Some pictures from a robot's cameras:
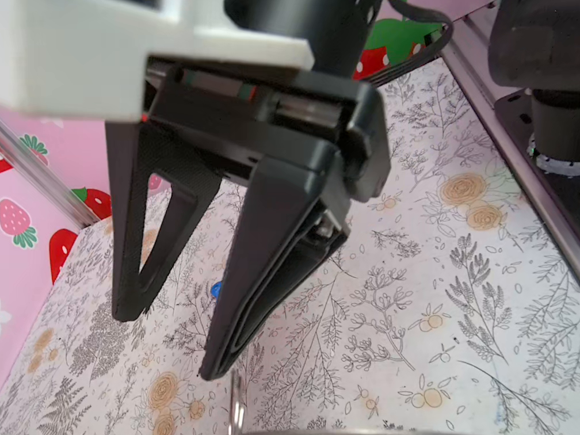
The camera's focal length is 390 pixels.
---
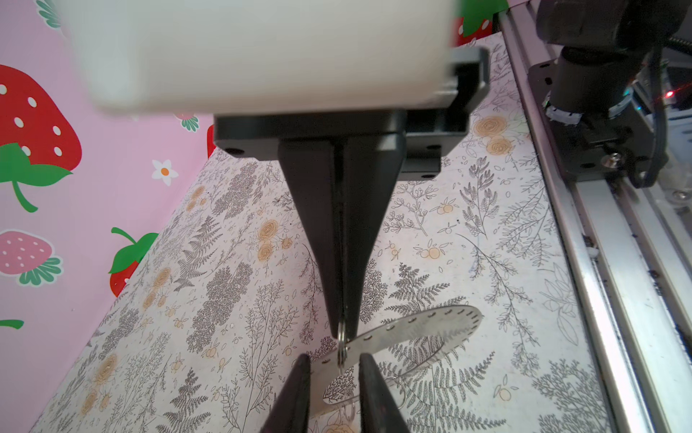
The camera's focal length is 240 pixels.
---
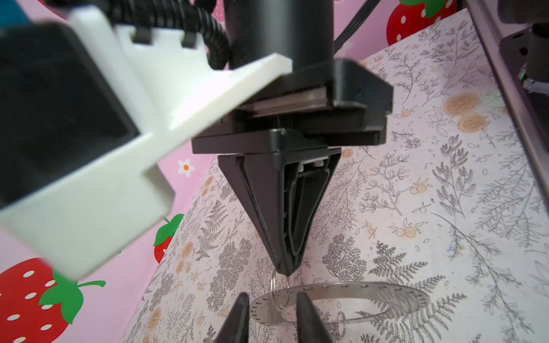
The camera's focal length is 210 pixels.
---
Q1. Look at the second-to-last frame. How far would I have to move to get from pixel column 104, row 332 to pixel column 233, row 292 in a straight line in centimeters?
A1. About 29.9cm

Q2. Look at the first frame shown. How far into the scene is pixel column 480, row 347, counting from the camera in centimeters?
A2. About 29.5cm

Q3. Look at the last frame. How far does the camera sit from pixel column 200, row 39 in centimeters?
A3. About 8.1cm

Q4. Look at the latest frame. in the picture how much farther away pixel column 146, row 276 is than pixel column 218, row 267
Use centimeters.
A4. About 15.8cm

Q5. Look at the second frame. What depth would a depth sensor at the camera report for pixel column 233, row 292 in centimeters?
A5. About 36.0cm

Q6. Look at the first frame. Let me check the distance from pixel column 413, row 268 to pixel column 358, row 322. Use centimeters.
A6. About 6.8cm

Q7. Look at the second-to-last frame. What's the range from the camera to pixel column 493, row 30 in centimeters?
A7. About 47.5cm

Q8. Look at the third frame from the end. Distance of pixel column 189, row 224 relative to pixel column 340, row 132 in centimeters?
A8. About 8.8cm

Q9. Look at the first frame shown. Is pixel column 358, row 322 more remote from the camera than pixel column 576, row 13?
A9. Yep

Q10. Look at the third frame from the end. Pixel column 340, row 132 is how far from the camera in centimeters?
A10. About 12.1cm

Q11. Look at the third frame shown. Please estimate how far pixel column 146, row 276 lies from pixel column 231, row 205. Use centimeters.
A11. About 32.3cm

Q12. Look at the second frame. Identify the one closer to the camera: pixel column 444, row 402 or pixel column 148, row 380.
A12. Pixel column 444, row 402

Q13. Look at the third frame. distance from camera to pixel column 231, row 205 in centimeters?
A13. About 51.2cm

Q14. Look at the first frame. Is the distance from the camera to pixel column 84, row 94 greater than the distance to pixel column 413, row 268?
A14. Nope

